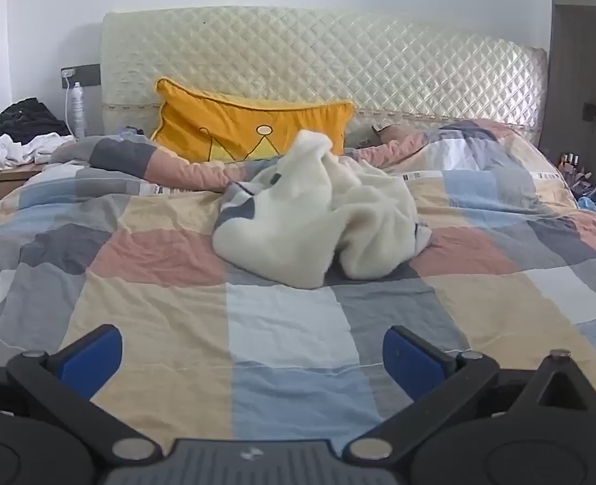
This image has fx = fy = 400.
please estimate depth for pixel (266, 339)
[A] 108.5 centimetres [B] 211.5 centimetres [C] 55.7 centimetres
C
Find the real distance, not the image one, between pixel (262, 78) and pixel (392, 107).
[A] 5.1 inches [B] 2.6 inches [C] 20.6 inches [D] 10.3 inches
C
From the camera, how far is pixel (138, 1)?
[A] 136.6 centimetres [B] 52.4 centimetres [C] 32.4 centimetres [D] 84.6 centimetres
A
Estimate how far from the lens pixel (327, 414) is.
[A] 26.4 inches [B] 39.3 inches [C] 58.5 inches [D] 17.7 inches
D
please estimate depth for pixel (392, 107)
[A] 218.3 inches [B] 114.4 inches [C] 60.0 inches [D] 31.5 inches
C
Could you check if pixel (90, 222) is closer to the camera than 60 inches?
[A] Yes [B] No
A
